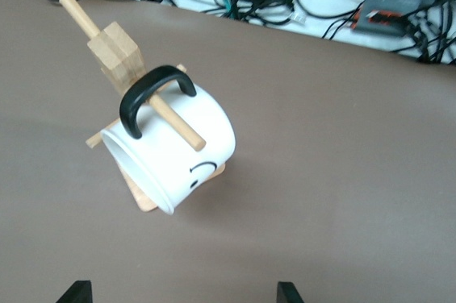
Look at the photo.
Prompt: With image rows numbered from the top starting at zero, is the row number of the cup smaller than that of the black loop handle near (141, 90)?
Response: no

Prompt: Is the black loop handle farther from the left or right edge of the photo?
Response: right

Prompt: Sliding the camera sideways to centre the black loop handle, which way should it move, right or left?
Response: left

